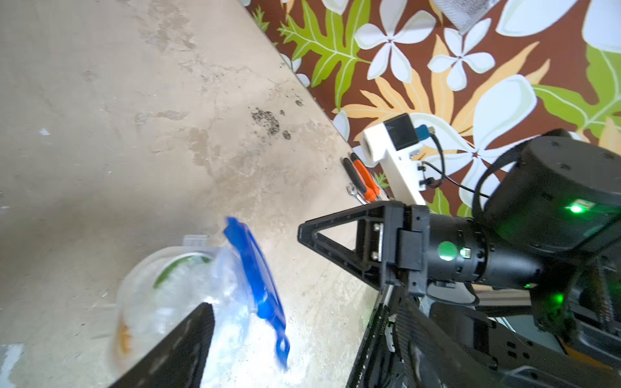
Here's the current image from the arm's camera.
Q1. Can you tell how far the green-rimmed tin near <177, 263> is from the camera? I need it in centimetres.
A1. 13.2 cm

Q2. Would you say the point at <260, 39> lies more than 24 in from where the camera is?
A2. no

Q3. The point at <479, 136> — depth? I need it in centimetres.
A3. 42.8 cm

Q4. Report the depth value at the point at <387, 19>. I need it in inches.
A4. 16.3 in

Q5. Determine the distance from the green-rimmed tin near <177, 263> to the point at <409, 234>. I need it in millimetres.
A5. 159 mm

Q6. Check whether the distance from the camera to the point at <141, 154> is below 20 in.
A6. yes

